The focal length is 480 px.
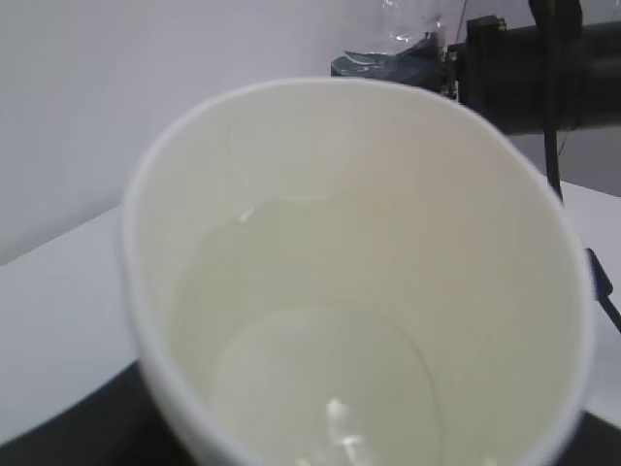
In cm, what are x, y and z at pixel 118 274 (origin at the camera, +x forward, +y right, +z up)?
(44.5, -17.8, -5.3)

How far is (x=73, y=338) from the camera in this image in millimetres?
378

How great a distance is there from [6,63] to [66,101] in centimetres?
6.6

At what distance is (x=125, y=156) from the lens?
532mm

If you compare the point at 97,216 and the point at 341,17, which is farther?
the point at 341,17

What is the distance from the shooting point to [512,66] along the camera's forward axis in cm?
24.7

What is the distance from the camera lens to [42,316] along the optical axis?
1.298ft

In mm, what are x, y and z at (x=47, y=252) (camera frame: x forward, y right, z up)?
(464, -254, -34)

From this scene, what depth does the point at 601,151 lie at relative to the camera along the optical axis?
1.467 m

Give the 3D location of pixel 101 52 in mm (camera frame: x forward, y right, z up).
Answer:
(461, -200, 157)

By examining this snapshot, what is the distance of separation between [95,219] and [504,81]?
16.94 inches

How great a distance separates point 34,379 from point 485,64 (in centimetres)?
36.1

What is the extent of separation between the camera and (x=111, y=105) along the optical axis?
1.608 feet

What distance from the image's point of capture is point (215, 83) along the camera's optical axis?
2.021 feet

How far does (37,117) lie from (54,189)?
74mm

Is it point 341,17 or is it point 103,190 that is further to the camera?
point 341,17

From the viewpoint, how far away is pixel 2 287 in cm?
42.0

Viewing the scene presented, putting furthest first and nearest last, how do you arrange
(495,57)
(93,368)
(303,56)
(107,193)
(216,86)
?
(303,56) > (216,86) > (107,193) > (93,368) > (495,57)

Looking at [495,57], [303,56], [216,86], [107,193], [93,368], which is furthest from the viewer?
[303,56]

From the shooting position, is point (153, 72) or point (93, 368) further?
point (153, 72)

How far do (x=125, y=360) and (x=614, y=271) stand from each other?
0.482 m

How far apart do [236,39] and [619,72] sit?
0.487 metres

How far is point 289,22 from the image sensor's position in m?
0.703
